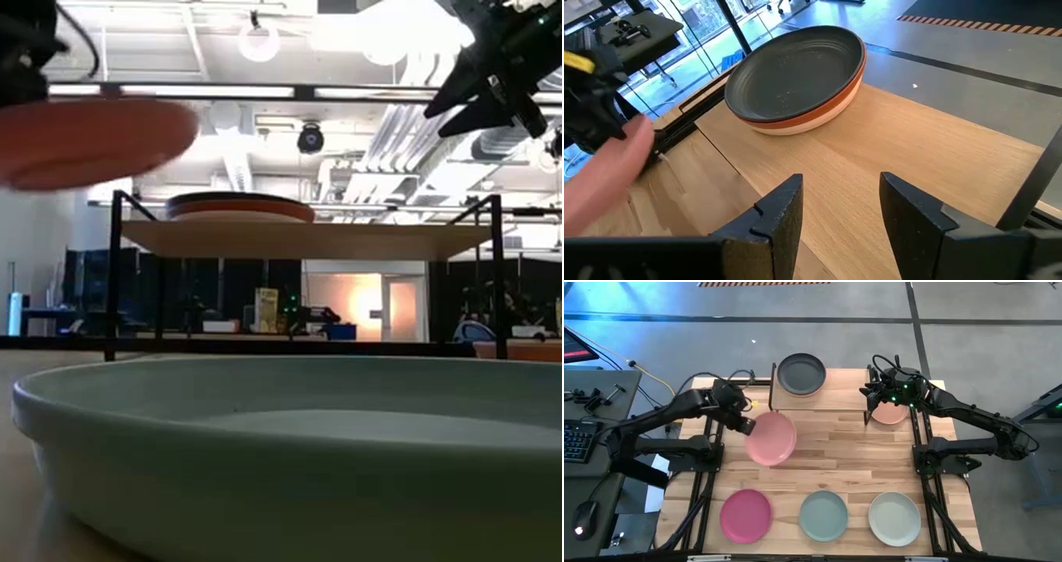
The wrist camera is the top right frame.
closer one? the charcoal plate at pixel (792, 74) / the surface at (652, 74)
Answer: I'd say the charcoal plate at pixel (792, 74).
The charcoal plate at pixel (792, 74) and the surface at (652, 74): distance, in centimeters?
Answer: About 343.0 cm.
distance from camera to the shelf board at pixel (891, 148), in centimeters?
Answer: Depth: 26.2 cm.
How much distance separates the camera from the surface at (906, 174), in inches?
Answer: I'd estimate 9.3 in.
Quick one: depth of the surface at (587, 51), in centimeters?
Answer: Maybe 35.0 cm.
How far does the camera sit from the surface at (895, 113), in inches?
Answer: About 11.5 in.
